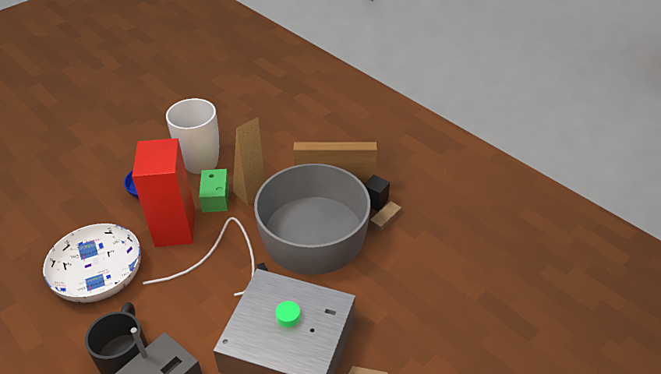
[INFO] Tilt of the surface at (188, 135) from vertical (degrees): 1
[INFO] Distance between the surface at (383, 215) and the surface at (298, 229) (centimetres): 14.7
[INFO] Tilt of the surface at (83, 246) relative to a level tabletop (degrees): 42
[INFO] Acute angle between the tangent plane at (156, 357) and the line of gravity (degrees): 90
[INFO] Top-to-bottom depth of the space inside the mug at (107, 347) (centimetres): 5.5
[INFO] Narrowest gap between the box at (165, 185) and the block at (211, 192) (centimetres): 1.3
